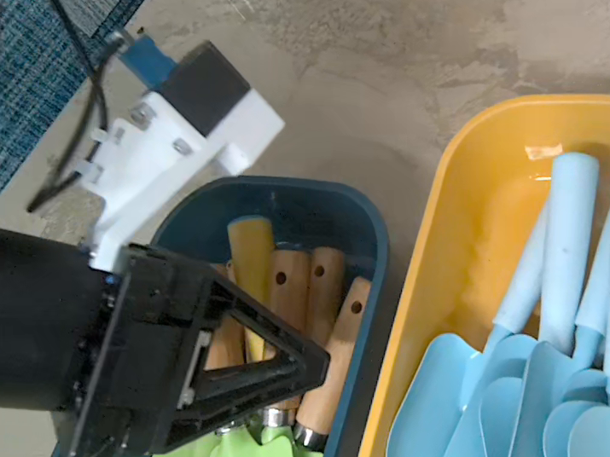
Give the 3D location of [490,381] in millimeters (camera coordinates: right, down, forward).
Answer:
(96, 74, 285)

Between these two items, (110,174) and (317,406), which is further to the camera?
(317,406)

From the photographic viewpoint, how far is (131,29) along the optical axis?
2.147 feet

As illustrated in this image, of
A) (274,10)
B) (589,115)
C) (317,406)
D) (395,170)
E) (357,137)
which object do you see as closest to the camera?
(589,115)

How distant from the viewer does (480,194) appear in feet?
1.11

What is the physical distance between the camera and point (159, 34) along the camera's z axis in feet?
2.07

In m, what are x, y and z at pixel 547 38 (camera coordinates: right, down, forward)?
(0.179, -0.132, 0.393)

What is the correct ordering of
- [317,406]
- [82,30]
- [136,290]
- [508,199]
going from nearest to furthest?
[136,290], [317,406], [508,199], [82,30]

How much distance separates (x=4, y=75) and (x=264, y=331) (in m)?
0.52

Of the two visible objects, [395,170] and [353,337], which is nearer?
[353,337]

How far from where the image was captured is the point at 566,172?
0.29 meters

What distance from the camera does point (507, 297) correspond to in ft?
0.99

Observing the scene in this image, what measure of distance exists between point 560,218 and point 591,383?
0.08m

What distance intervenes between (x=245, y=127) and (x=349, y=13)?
292 millimetres

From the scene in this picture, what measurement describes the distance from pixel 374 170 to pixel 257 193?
0.09 metres

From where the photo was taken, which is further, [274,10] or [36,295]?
[274,10]

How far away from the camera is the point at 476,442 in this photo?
0.892ft

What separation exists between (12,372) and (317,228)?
19.6 centimetres

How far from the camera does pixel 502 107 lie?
1.012ft

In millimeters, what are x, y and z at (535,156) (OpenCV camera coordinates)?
(141, -41, 329)

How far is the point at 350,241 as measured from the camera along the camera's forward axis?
0.38 metres

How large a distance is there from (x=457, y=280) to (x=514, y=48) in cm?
18.6

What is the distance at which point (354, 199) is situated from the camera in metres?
0.33
